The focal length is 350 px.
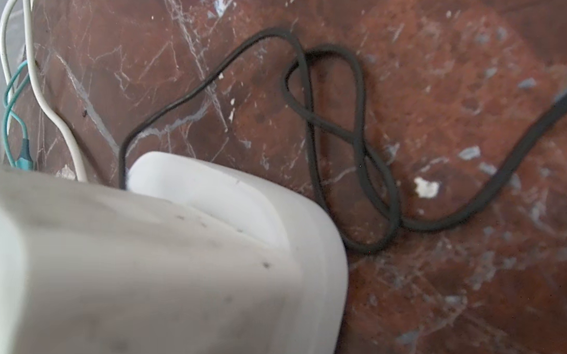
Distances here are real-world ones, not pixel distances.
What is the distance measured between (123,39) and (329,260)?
0.686 feet

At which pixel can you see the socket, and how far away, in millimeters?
[270, 222], 94 millimeters

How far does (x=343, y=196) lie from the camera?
4.34 inches

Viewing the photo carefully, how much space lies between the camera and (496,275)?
82mm

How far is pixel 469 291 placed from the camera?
0.09 meters

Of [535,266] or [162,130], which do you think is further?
[162,130]

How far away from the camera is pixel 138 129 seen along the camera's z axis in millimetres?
201

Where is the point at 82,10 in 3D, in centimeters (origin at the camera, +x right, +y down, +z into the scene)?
(-16.6, -12.8, 29.3)

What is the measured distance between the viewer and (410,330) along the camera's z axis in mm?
91

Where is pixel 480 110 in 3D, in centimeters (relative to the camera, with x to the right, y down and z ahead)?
(4.8, -1.5, 9.0)

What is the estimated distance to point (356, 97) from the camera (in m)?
0.11

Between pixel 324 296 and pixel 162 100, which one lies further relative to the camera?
pixel 162 100

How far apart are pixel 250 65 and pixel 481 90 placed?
8.8cm

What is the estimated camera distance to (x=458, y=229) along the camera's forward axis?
88 mm

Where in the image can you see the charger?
(107, 292)

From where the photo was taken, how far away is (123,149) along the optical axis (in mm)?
211

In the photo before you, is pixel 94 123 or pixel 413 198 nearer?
pixel 413 198

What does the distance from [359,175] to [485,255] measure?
38 mm
